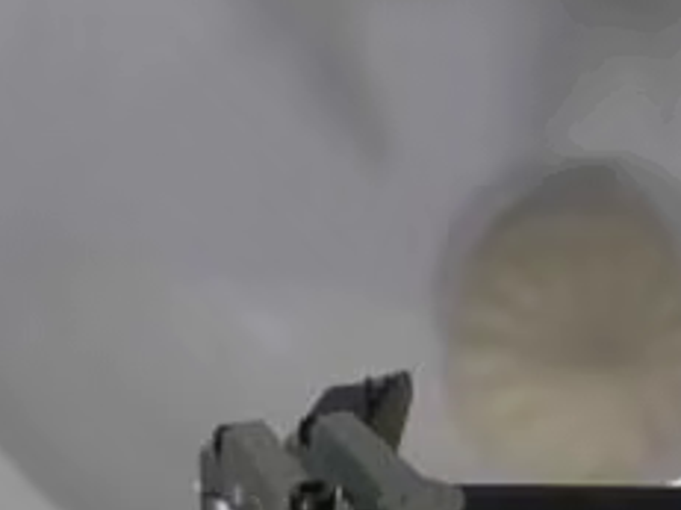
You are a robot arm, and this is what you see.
What is the depth value of the baozi seen at column 579, row 325? Use millimeters. Leave out the unit. 296
Quick one: depth of pixel column 210, row 346? Use millimeters. Leave out the unit. 309
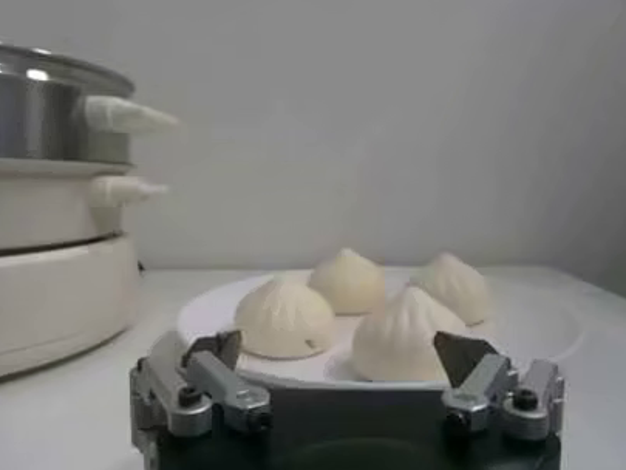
What is the depth value of the baozi seen at column 285, row 317? Use millimeters. Leave out the unit. 378
Quick one: depth of pixel column 62, row 371? Use millimeters. Leave out the unit. 389
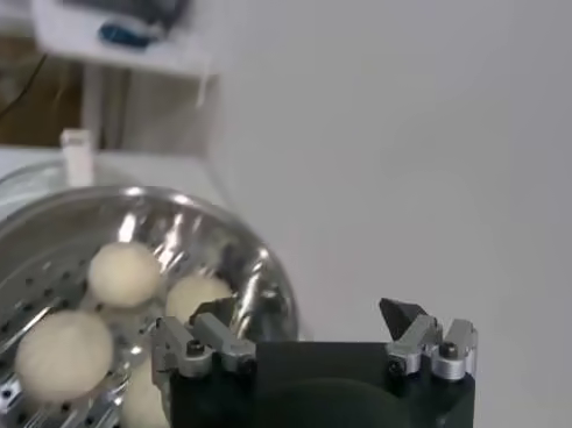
What is the depth value of the baozi seen at column 124, row 275? Use millimeters. Leave out the unit. 396
Quick one: depth of the steamer seen at column 8, row 251? Use millimeters. Leave out the unit. 357
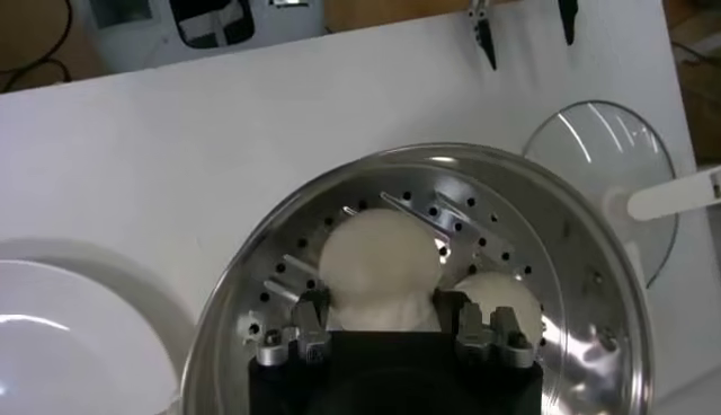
What is the depth value of pixel column 557, row 159? Use millimeters. Leave out the unit. 502
Quick one: depth of pixel column 340, row 144? Use millimeters. Leave out the unit. 429
